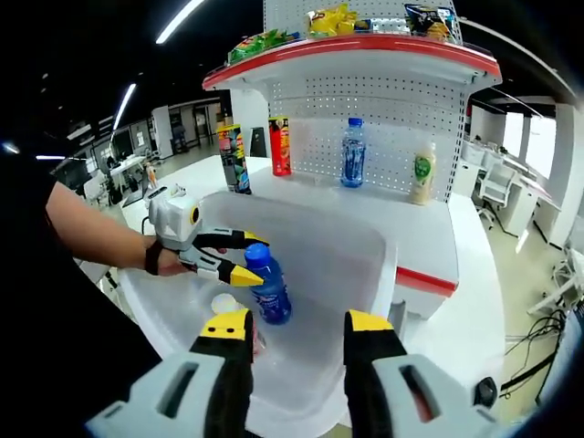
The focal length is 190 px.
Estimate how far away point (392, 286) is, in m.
0.189
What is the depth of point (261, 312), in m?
0.359
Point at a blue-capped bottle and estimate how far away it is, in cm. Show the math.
Pixel: (270, 296)
Opposite edges: (251, 288), (283, 279)
Apparent span = sqrt((283 - 251)^2 + (288 - 279)^2) = 33 px
True span ≈ 5.6 cm
Distance from the camera = focal length * true span / apparent span = 190 * 5.6 / 33 = 32.2 cm
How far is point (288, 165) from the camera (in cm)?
66.6
